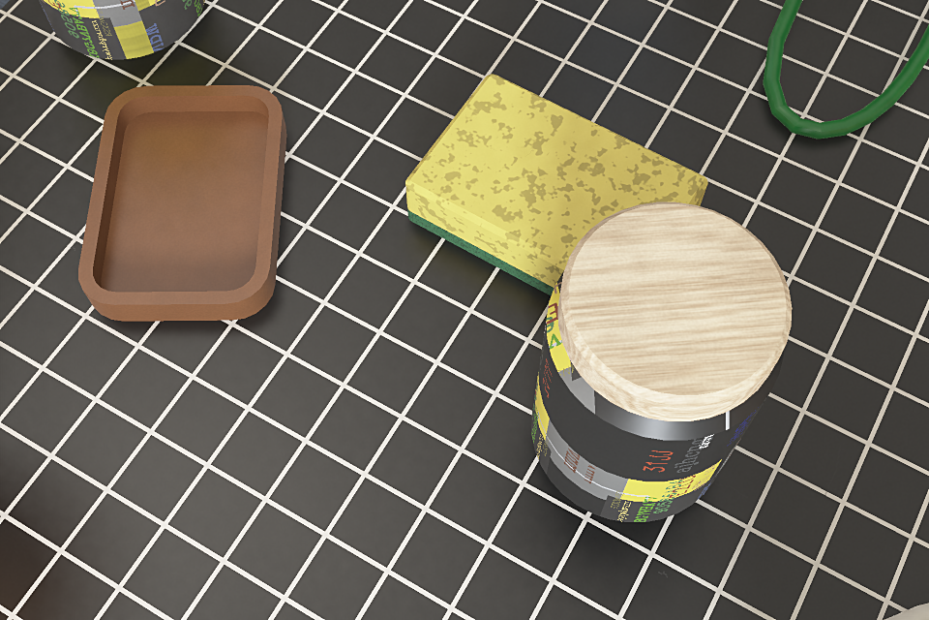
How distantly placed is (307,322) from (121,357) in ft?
0.22

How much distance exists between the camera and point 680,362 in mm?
285

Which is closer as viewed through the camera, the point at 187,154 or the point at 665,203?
the point at 665,203

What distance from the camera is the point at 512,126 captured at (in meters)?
0.41

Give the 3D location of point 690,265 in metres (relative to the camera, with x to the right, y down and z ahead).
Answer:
(0.061, -0.012, 0.298)

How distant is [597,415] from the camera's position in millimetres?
299

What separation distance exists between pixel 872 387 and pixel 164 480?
251mm

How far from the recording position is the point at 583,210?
1.302ft

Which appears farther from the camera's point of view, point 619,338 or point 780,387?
point 780,387

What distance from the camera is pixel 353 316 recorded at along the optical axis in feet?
1.33

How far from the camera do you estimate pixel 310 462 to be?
1.246ft

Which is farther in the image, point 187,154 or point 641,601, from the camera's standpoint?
point 187,154

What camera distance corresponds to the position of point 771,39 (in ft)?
1.51

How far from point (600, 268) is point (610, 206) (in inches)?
4.13

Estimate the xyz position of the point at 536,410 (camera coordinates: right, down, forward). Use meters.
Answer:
(0.023, 0.032, 0.356)

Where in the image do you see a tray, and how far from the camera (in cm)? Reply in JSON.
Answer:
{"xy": [186, 204], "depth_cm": 42.4}

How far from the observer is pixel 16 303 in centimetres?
40.8
